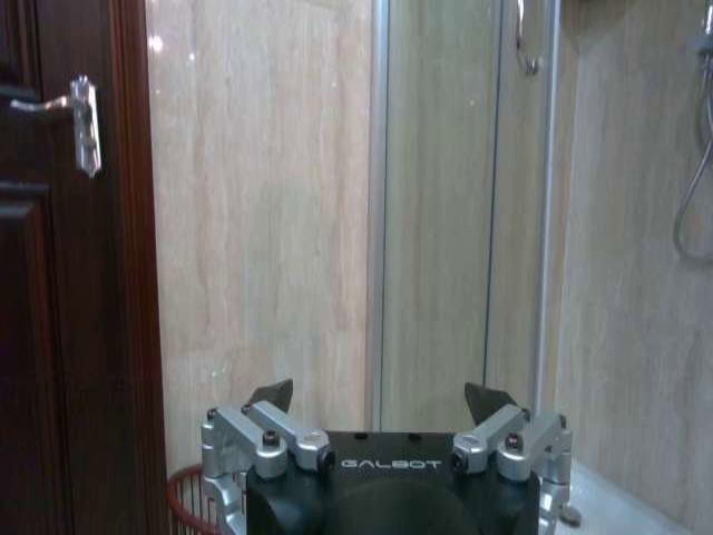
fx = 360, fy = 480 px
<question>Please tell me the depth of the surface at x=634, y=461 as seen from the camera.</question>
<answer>Approximately 1168 mm.</answer>
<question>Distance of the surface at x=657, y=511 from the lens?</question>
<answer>Approximately 1118 mm.</answer>
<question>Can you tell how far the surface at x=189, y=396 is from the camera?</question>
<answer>Approximately 800 mm.</answer>
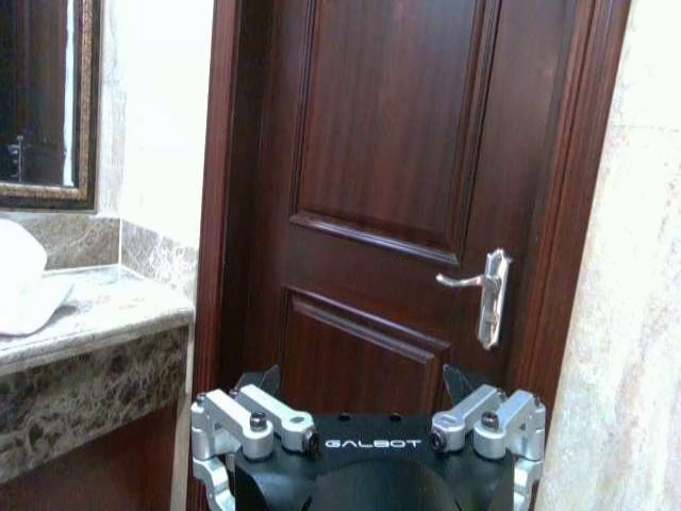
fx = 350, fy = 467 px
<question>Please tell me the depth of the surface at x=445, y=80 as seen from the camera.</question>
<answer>Approximately 706 mm.</answer>
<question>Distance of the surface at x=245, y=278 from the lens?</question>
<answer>Approximately 957 mm.</answer>
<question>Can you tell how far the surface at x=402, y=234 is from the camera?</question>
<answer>Approximately 762 mm.</answer>
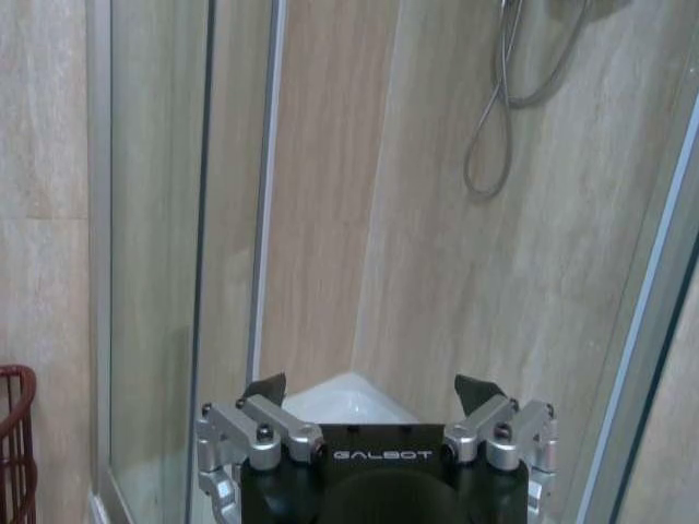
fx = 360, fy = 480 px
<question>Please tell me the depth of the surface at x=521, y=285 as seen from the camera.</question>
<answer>Approximately 991 mm.</answer>
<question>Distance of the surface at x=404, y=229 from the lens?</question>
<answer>Approximately 1214 mm.</answer>
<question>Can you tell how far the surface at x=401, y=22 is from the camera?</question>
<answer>Approximately 1201 mm.</answer>
